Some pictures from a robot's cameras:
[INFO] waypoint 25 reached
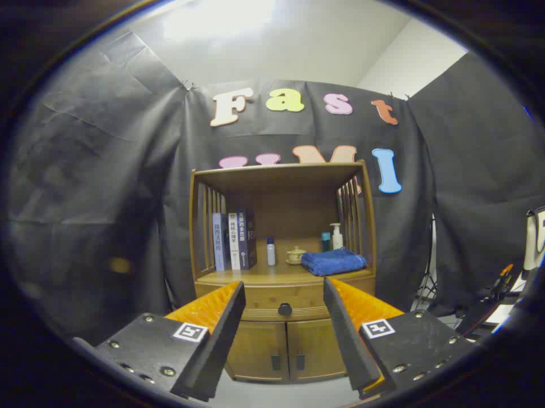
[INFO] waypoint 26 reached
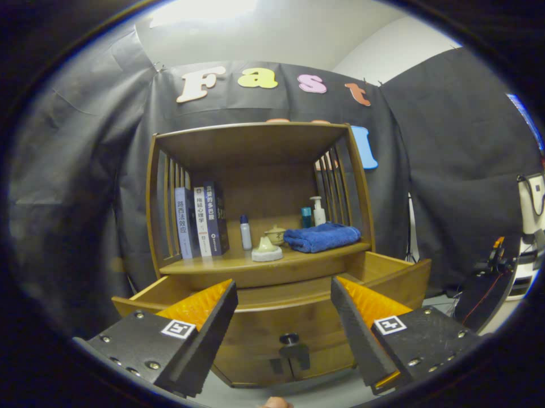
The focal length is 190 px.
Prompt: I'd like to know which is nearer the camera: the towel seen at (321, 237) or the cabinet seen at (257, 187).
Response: towel

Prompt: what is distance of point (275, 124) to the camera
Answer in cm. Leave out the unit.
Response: 45.2

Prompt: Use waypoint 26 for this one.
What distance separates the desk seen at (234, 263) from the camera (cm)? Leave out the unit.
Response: 43.7

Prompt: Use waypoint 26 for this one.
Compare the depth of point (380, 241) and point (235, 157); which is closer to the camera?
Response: point (235, 157)

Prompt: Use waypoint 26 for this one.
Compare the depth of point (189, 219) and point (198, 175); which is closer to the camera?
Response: point (189, 219)

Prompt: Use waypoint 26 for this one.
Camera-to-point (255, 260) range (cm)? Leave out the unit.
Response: 44.1

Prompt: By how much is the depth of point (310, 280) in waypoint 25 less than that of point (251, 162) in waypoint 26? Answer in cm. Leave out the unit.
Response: 22.9

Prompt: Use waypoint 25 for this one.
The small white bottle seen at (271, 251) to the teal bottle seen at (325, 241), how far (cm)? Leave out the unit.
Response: 24.0

